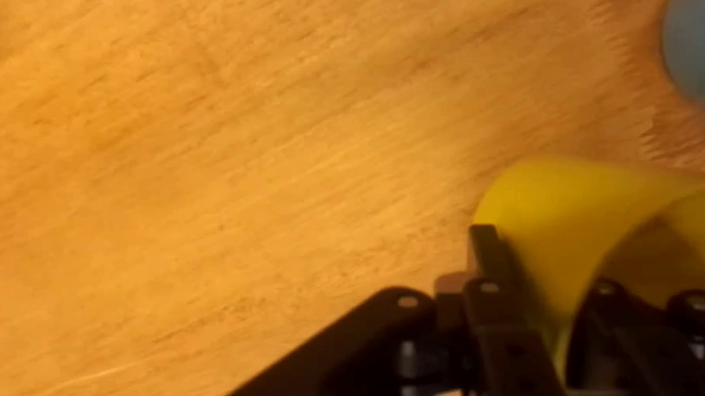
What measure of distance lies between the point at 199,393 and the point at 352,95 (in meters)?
0.144

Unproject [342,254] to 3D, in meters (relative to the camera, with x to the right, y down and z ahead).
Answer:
(-0.004, 0.022, 0.227)

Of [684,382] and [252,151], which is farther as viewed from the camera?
[252,151]

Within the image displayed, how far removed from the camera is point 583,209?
137 millimetres

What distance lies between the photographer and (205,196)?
0.231m

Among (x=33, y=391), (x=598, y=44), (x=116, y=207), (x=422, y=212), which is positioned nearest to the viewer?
(x=598, y=44)

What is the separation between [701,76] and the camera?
14.8cm

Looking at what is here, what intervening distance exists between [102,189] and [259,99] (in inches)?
2.96

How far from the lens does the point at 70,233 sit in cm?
24.5

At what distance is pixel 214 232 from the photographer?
0.768ft

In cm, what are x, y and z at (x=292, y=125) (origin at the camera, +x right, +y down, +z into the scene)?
(-2.2, -2.7, 21.8)

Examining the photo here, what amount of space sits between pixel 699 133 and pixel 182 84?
189mm

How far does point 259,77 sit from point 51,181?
96 mm

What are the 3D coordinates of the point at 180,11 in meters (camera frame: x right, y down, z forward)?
(-0.061, -0.067, 0.214)

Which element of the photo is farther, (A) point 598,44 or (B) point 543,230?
(A) point 598,44

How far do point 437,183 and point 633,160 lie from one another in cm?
7.1

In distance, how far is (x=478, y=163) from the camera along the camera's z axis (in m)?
0.209

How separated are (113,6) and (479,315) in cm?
18.0

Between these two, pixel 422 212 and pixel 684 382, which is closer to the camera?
pixel 684 382

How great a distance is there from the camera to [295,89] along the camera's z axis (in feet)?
0.702

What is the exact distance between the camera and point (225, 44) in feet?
0.704

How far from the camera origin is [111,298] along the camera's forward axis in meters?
0.250

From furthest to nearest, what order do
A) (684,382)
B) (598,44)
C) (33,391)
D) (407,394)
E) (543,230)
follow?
(33,391), (598,44), (543,230), (407,394), (684,382)
